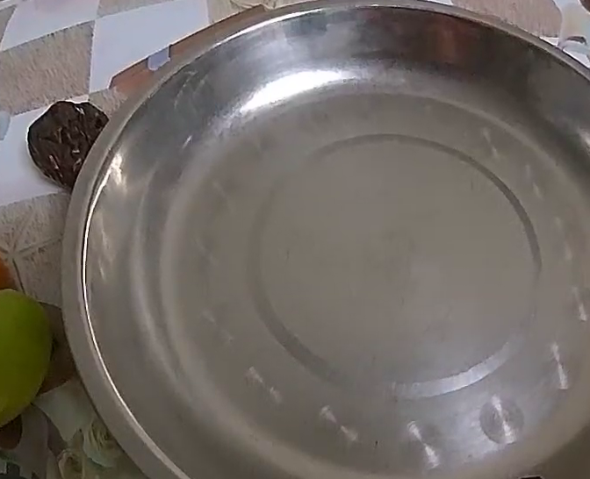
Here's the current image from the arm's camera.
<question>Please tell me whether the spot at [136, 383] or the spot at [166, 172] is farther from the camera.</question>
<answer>The spot at [166, 172].</answer>
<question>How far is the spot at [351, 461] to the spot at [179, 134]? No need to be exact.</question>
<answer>About 15 cm.</answer>
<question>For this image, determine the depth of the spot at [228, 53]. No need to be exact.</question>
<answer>About 23 cm.</answer>
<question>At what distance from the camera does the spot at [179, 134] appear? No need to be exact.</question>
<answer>About 22 cm.</answer>
